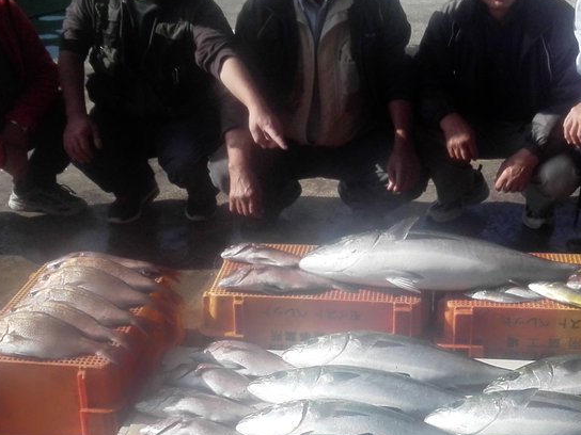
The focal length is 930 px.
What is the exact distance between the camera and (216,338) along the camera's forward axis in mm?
3544

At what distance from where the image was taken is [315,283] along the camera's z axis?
3.43m

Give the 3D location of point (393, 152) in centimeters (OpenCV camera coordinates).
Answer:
(47, -29, 424)

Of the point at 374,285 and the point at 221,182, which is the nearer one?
the point at 374,285

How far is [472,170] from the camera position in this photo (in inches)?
180

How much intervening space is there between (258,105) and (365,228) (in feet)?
3.21

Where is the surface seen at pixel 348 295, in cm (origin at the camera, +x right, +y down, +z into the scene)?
(21, 29, 337)

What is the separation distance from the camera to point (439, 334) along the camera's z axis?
3.42 m

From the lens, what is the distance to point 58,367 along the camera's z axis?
9.87 ft

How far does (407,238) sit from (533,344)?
60cm

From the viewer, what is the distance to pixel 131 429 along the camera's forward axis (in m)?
2.92

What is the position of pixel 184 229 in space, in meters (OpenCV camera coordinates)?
(-0.55, 0.07, 4.84)

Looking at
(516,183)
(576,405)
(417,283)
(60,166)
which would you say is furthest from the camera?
(60,166)

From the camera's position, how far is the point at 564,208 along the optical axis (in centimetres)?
490

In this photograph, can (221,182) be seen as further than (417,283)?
Yes

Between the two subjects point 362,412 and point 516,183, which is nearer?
point 362,412

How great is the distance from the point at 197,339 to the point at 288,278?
1.73ft

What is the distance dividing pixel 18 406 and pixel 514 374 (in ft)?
5.36

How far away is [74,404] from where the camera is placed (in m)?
3.04

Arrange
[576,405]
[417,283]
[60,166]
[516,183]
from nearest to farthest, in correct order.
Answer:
[576,405] → [417,283] → [516,183] → [60,166]

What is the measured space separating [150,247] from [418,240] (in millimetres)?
1679

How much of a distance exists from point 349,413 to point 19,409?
1.12 metres

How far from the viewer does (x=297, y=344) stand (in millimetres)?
3257
